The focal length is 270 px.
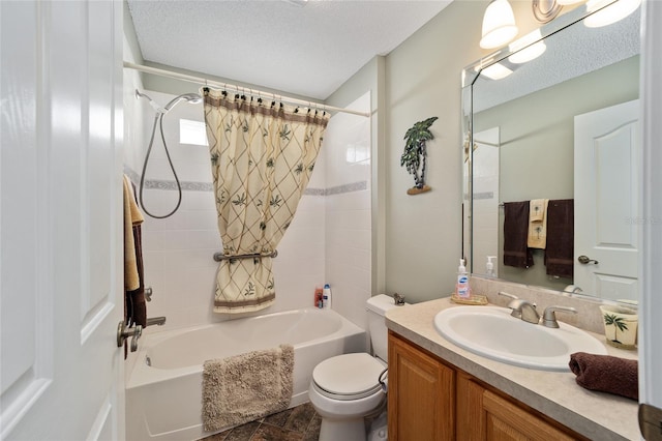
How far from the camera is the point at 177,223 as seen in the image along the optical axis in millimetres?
2123

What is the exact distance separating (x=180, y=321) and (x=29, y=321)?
2.09 meters

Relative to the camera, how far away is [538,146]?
3.67 ft

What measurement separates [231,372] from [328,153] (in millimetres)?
1962

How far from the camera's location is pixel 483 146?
4.37 ft

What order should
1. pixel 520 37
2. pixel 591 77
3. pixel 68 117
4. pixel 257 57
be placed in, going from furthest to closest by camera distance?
1. pixel 257 57
2. pixel 520 37
3. pixel 591 77
4. pixel 68 117

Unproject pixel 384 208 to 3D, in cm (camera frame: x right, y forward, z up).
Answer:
(40, 198, 9)

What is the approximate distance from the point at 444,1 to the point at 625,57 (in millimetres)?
932

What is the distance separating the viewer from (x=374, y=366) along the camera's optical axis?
162 cm

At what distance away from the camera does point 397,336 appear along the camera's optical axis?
1.09 metres

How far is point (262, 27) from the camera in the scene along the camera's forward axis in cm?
165

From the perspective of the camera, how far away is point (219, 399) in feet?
5.20

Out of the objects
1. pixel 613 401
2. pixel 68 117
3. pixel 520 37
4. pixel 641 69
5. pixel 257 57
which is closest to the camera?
pixel 641 69

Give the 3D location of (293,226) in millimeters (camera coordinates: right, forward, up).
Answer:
(-361, 2559, -54)

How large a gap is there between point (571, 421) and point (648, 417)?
36 cm

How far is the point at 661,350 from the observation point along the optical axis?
305mm

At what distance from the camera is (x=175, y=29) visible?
1.68 meters

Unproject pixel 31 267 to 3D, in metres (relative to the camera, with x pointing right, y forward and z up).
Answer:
(-0.36, 0.32, -0.06)

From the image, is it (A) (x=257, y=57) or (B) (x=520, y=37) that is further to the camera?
(A) (x=257, y=57)

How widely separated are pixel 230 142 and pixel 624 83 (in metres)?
1.95

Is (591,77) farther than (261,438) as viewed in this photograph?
No

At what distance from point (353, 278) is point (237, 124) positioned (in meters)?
1.49

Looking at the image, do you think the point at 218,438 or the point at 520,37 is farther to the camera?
the point at 218,438
